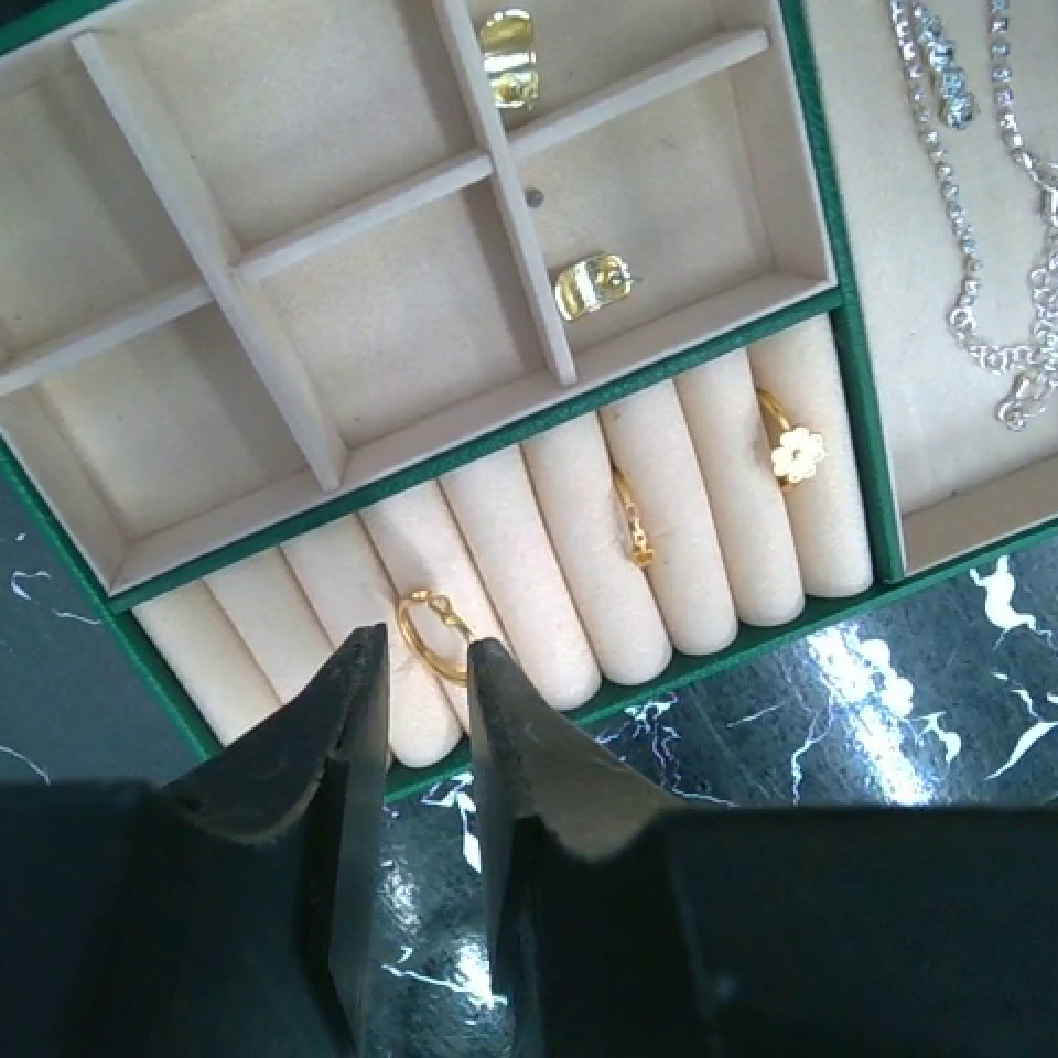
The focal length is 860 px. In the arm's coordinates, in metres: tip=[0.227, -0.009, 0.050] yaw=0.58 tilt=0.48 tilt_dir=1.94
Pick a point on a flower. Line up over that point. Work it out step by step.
Flower: at (801, 450)
Where the gripper would land: (421, 587)
Gap right in the image ≈ 0.071 m
Gap up in the image ≈ 0.030 m
Image right, in the arm's axes = (cos(yaw), sin(yaw)) = (cos(0.58), sin(0.58)) = (0.836, 0.548)
Image up, in the arm's axes = (-sin(yaw), cos(yaw)) = (-0.548, 0.836)
Move = gap right × image right + gap up × image up = 0.071 × (0.836, 0.548) + 0.030 × (-0.548, 0.836) = (0.043, 0.064) m
New position = tip + move = (0.227, -0.009) + (0.043, 0.064) = (0.270, 0.055) m
Distance to move = √(0.043² + 0.064²) = 0.077 m
Lined up before the move (within 0.02 m)? 0.077 ≥ 0.02, so no
